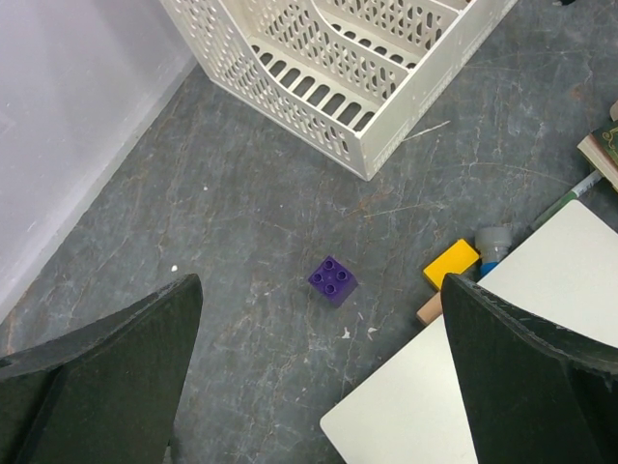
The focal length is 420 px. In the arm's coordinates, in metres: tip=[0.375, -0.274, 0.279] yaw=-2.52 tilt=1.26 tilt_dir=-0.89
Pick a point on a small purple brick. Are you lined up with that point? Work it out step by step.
Small purple brick: pixel (332, 279)
Spot straight below the gripper: (381, 354)
Gap right in the picture: about -0.038 m
Gap up in the picture: about 0.064 m
Picture right, in the arm's axes = (cos(yaw), sin(yaw)) = (cos(-2.52), sin(-2.52)) = (-0.813, -0.582)
Picture up, in the arm's axes = (-sin(yaw), cos(yaw)) = (0.582, -0.813)
Move = gap right * picture right + gap up * picture up = -0.038 * (-0.813, -0.582) + 0.064 * (0.582, -0.813) = (0.068, -0.030) m
Target = tip + move = (0.375, -0.274) + (0.068, -0.030) = (0.443, -0.304) m
Length of the move = sqrt(0.068^2 + (-0.030)^2) = 0.074 m
Lined up (within 0.02 m)? 0.074 >= 0.02, so no
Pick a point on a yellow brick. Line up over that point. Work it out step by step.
Yellow brick: pixel (460, 256)
Spot straight below the gripper: (381, 354)
Gap right in the picture: about 0.081 m
Gap up in the picture: about 0.086 m
Picture right, in the arm's axes = (cos(yaw), sin(yaw)) = (cos(-2.52), sin(-2.52)) = (-0.813, -0.582)
Picture up, in the arm's axes = (-sin(yaw), cos(yaw)) = (0.582, -0.813)
Move = gap right * picture right + gap up * picture up = 0.081 * (-0.813, -0.582) + 0.086 * (0.582, -0.813) = (-0.016, -0.117) m
Target = tip + move = (0.375, -0.274) + (-0.016, -0.117) = (0.359, -0.391) m
Length of the move = sqrt((-0.016)^2 + (-0.117)^2) = 0.118 m
Already lined up (within 0.02 m)? 0.118 >= 0.02, so no
